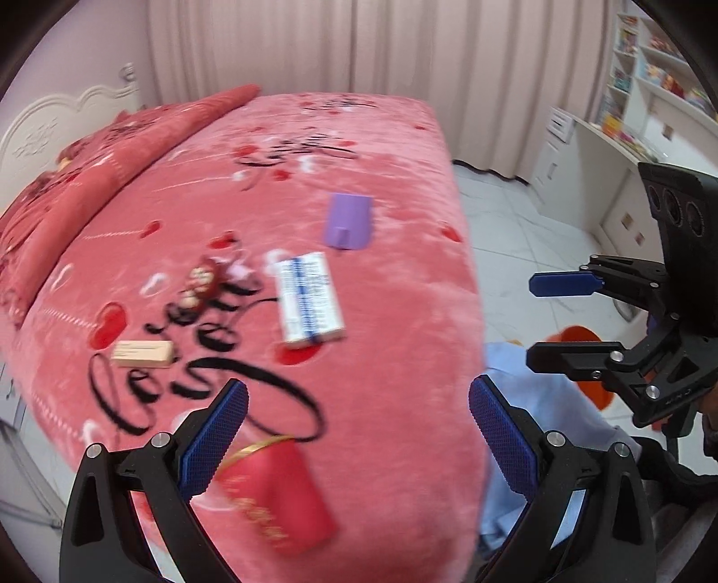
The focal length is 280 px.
To drag the brown wrapper away from the centre of the photo, which way should it be pulled, left or right?
Answer: left
If the brown wrapper were dragged vertically to the bottom of the photo, would the bottom-right quarter contain it?
Answer: no
